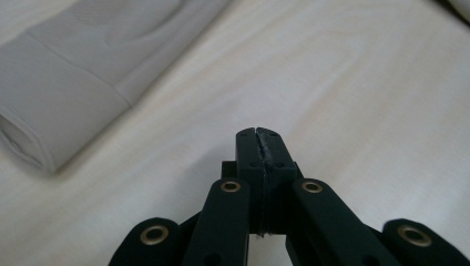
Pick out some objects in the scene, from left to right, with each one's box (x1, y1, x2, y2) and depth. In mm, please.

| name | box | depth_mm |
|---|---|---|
| gray folded cloth | [0, 0, 231, 173] | 154 |
| dark object | [110, 129, 470, 266] | 94 |

